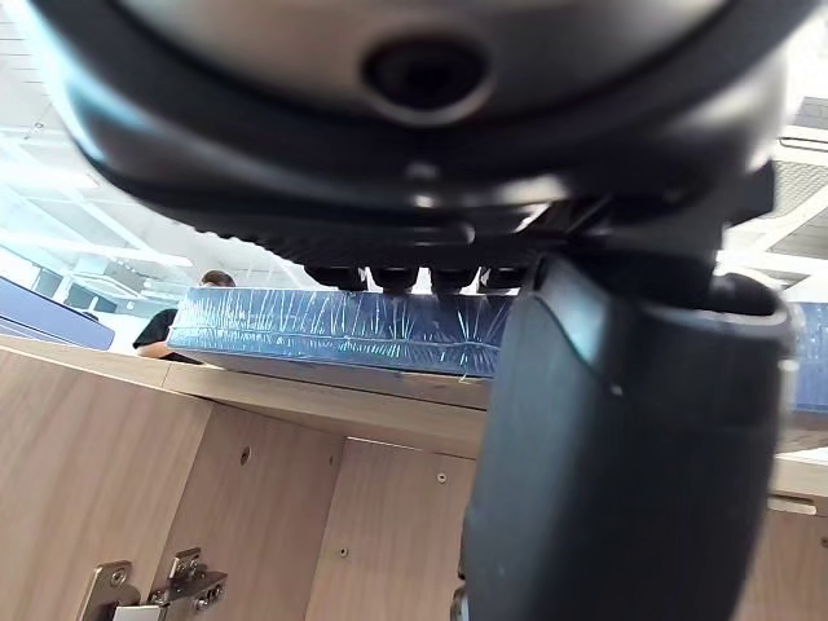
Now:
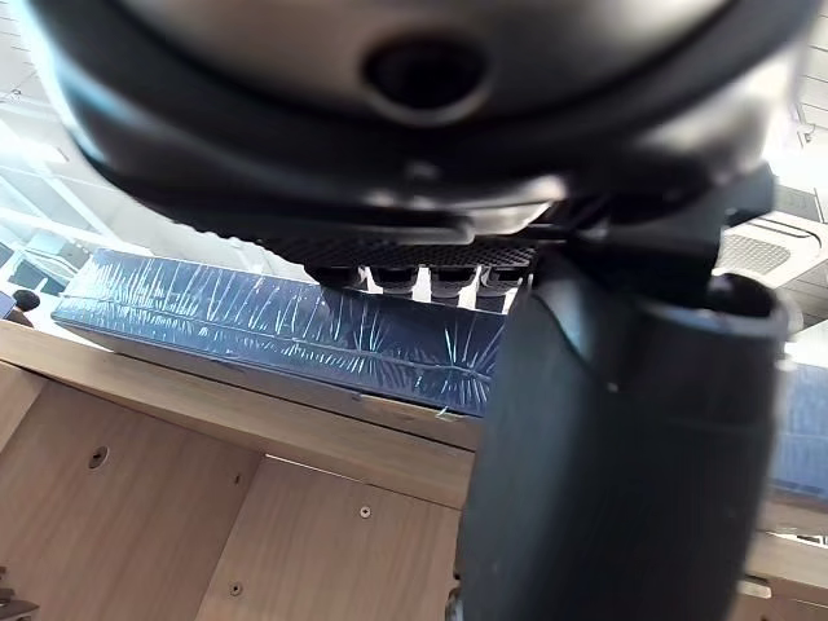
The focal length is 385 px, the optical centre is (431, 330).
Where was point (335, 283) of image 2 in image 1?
on the gripper
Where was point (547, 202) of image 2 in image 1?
on the gripper
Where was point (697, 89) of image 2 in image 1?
on the gripper
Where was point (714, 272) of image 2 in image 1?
on the gripper
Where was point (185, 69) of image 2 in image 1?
on the gripper
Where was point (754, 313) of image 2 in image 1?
on the gripper
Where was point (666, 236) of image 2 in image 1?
on the gripper
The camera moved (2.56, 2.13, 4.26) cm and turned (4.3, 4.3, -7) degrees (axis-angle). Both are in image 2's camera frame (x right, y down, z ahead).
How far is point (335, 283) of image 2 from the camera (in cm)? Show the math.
Same point in image 1: it moves with the camera, so can't triangulate
Depth by eye ~ 12.5 cm
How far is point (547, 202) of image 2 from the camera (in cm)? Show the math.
Same point in image 1: it moves with the camera, so can't triangulate
Depth by eye ~ 5.2 cm
